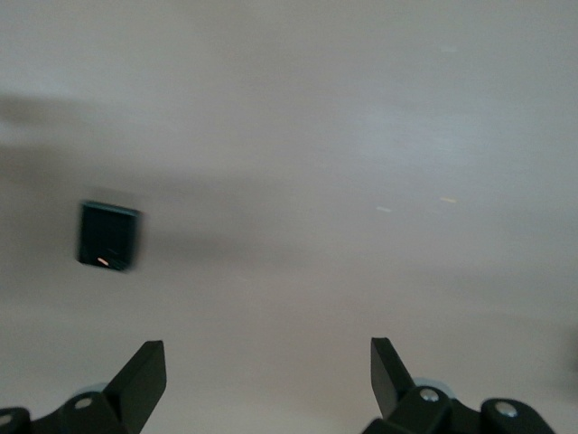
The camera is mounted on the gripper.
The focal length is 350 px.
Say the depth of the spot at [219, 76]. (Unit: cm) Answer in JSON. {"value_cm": 42.1}
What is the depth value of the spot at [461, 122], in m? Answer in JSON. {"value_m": 0.421}
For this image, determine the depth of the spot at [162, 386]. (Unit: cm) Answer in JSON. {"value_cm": 14.5}
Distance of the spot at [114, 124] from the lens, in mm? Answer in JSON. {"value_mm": 434}
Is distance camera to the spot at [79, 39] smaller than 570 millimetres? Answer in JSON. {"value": true}
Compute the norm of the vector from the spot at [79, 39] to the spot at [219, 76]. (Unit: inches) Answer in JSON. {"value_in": 6.9}
